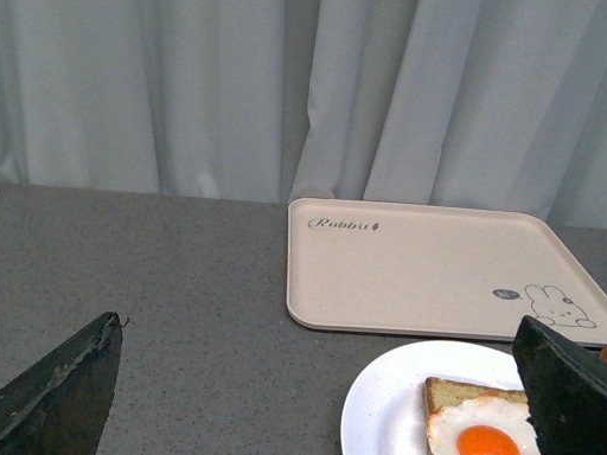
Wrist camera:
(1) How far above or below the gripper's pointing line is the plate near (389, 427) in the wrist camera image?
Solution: The plate near (389, 427) is 9.9 in down.
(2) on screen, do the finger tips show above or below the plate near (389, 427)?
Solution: The finger tips appear above the plate near (389, 427) in the image.
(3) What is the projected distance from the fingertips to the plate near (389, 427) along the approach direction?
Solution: I'd say 6.9 in.
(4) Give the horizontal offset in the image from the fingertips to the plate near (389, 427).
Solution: Best guess: 3.4 in to the right.
